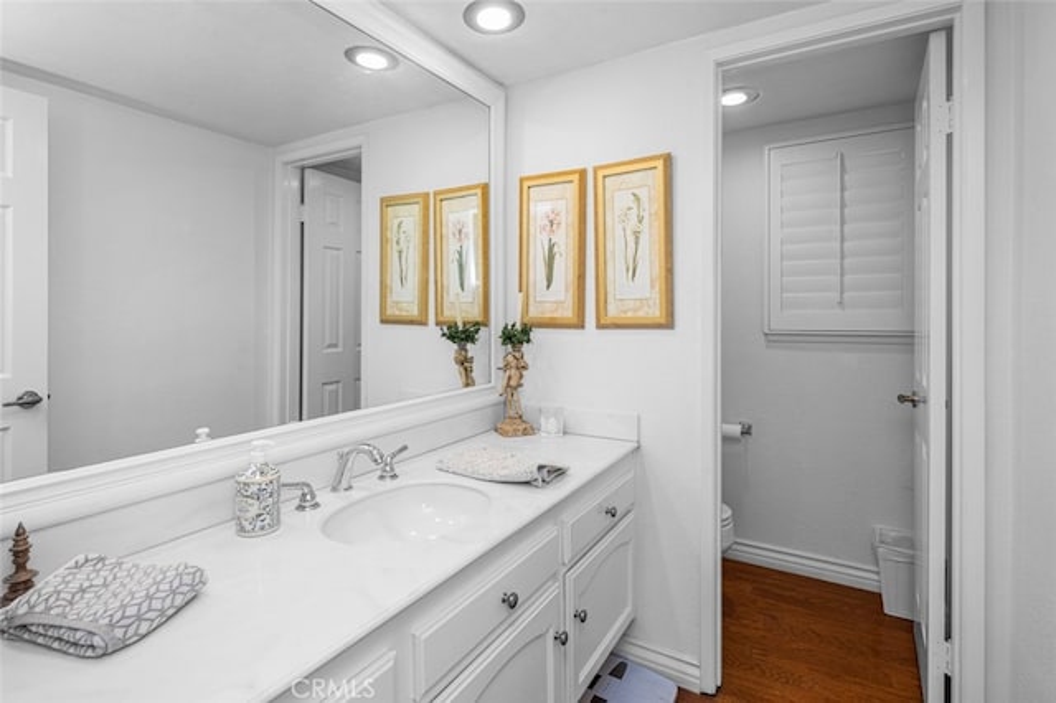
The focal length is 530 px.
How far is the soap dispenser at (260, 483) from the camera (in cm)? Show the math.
Endpoints: (257, 440), (257, 536)
Actual size ≈ 20.0 cm
Apparent size = 536 - 440 = 96 px
Distance from the camera = focal length × actual size / apparent size = 530 × 20.0 / 96 = 110.4 cm
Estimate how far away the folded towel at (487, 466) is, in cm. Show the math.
Endpoints: (436, 463), (538, 472)
Actual size ≈ 29.8 cm
Apparent size = √((538 - 436)² + (472 - 463)²) = 102 px
Distance from the camera = focal length × actual size / apparent size = 530 × 29.8 / 102 = 154.8 cm
